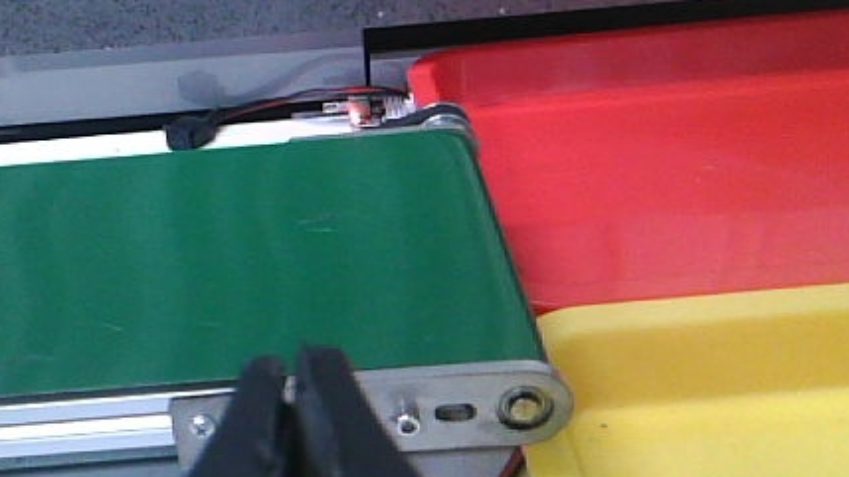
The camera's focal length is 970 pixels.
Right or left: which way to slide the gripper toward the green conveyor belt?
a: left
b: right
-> a
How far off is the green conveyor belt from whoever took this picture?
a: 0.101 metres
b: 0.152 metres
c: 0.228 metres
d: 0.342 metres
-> d
